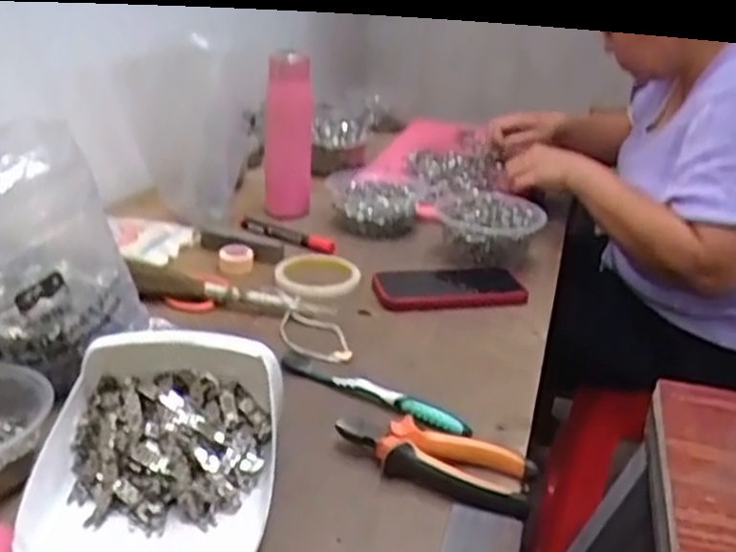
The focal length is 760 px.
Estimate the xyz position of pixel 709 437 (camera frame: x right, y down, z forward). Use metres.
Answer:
(0.316, 0.150, 0.704)

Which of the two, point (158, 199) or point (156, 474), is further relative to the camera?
point (158, 199)

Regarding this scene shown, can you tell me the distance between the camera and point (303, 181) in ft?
3.428

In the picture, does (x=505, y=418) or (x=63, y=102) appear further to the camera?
(x=63, y=102)

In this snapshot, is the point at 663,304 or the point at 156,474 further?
the point at 663,304

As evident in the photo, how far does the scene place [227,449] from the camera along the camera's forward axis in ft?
1.754

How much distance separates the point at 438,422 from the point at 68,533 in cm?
28.8

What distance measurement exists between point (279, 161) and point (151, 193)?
0.596 ft

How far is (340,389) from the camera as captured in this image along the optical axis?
2.186 ft

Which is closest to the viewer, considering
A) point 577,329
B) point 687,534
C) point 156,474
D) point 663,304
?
point 156,474

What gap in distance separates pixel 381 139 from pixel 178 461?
4.346ft

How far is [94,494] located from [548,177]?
2.872ft

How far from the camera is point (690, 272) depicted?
3.456 ft

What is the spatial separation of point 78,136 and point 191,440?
0.663 metres

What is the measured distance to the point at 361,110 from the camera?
1.569 meters

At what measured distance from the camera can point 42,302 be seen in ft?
1.900

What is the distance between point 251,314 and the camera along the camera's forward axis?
31.15 inches

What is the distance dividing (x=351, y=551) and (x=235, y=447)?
0.358 ft

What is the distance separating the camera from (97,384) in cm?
57.3

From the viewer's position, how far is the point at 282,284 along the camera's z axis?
34.35 inches

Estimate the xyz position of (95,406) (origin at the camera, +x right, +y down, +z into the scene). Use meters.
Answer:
(-0.200, 0.096, 0.557)

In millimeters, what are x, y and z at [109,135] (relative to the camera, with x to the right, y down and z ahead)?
(-345, -188, 1015)

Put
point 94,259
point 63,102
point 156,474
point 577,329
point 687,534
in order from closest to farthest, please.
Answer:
1. point 156,474
2. point 687,534
3. point 94,259
4. point 63,102
5. point 577,329
